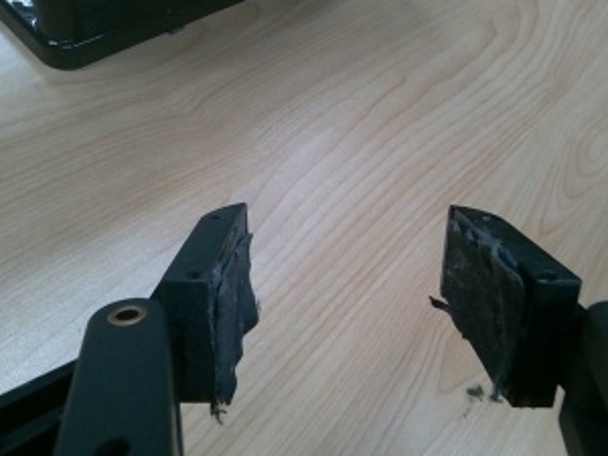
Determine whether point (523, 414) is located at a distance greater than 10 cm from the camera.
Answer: Yes.
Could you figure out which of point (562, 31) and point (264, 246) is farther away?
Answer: Point (562, 31).
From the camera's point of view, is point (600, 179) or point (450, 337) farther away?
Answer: Point (600, 179).
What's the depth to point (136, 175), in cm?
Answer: 19.5 cm.
